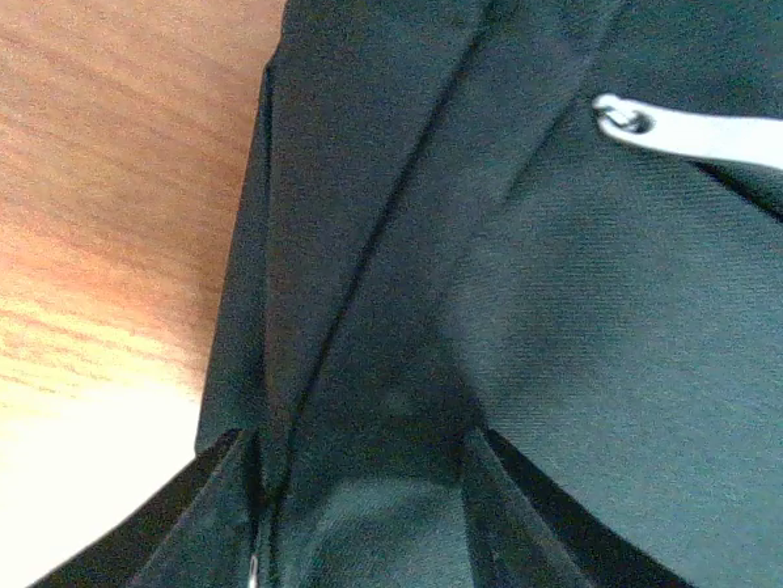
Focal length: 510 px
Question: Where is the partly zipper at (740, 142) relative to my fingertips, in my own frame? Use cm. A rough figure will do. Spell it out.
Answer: right eight centimetres, up five centimetres, forward four centimetres

